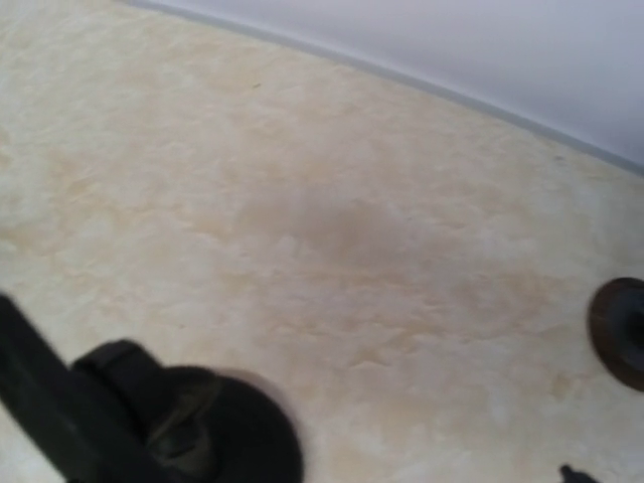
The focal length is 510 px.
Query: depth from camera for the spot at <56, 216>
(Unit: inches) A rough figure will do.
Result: 14 inches
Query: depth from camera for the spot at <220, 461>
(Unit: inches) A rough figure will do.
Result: 11 inches
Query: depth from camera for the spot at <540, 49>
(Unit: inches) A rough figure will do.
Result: 17 inches
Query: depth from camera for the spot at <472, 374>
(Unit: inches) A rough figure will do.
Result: 13 inches
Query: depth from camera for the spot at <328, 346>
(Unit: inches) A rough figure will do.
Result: 13 inches
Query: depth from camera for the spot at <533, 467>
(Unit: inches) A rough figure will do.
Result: 12 inches
